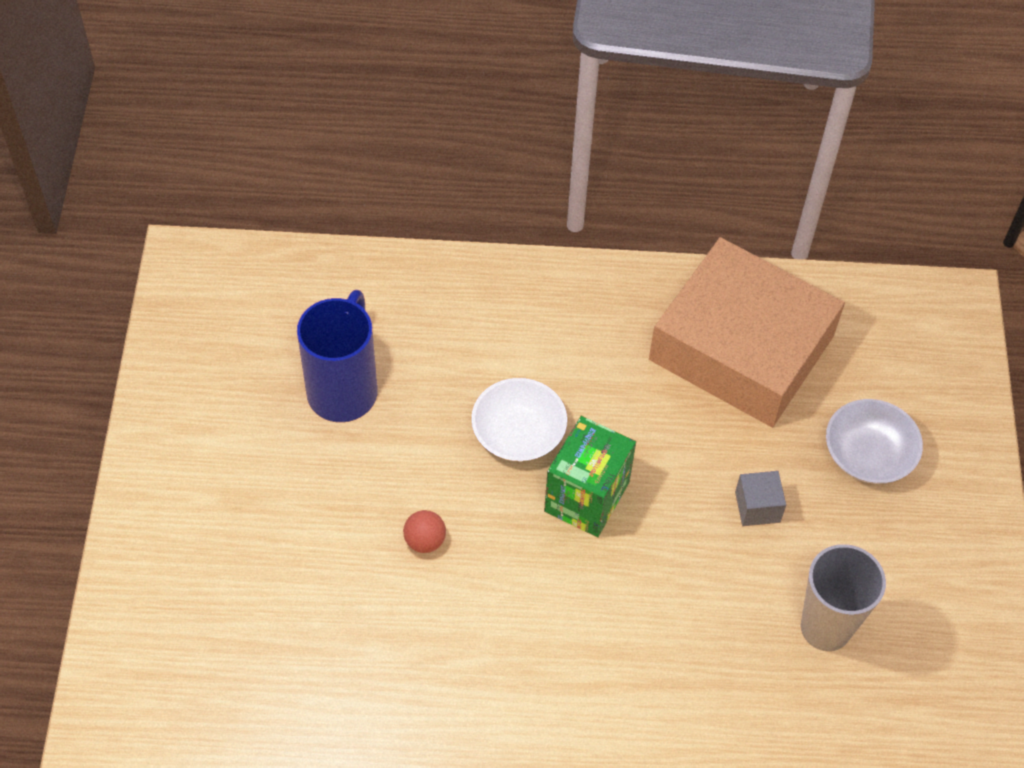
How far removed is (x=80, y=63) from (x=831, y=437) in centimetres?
178.6

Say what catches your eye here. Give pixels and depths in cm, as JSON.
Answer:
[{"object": "box", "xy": [589, 476], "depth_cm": 156.0}, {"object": "cup", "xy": [842, 589], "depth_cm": 155.6}]

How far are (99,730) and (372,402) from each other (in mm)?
402

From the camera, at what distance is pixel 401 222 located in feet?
9.557

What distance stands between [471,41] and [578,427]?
1684mm

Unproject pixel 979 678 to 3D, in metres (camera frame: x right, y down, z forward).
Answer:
(0.421, 0.265, 1.554)

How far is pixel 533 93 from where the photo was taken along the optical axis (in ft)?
10.067

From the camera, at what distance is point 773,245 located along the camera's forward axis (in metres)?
2.905

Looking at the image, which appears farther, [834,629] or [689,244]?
[689,244]

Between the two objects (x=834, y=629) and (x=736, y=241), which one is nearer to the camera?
(x=834, y=629)

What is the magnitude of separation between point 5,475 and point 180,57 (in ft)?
2.864

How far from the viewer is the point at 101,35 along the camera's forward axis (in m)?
3.117

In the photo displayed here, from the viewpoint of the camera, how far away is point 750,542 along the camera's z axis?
1.620 m

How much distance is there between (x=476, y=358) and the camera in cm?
172.0

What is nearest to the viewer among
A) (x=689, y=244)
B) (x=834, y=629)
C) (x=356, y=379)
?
(x=834, y=629)

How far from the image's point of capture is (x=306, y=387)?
1660 mm

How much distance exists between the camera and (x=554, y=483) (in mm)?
1575

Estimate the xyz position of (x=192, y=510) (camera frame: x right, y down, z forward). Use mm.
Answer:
(-301, 119, 1625)
